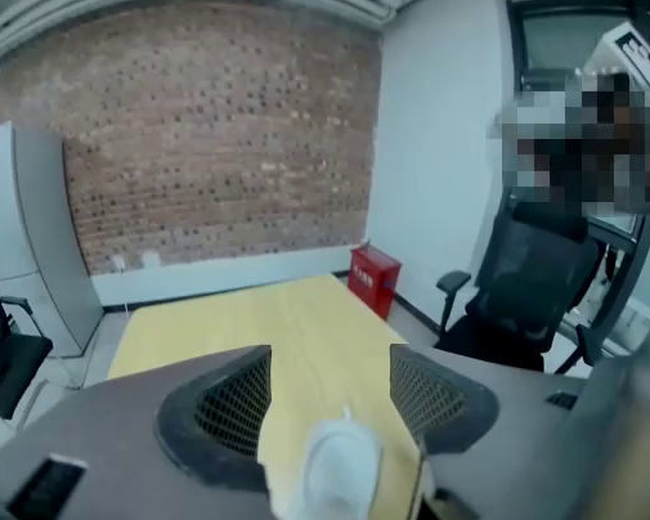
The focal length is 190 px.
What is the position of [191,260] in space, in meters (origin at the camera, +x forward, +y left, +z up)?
(1.381, 1.066, -0.012)

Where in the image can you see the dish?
[340,483]

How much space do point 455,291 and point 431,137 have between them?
115.5 centimetres

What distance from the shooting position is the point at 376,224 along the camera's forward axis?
1.841 m

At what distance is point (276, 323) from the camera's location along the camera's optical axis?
417 mm

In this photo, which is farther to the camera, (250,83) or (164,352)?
(250,83)

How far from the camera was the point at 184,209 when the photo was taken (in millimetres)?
1217

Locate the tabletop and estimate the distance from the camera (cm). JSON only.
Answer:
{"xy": [264, 326], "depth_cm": 40.6}

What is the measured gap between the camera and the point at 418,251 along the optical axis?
56.83 inches

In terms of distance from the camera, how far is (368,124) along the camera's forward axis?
1.520 metres

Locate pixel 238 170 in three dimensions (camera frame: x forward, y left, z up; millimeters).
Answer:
(1278, 634, 651)

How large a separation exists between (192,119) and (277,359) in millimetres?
1529

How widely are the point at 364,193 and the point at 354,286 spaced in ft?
3.128

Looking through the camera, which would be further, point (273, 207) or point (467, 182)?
point (273, 207)

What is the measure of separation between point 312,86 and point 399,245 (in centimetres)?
149.5

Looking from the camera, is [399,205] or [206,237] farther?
[399,205]

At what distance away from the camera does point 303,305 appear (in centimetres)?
47.9

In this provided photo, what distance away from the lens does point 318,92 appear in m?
1.237

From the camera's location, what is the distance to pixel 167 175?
1068 mm
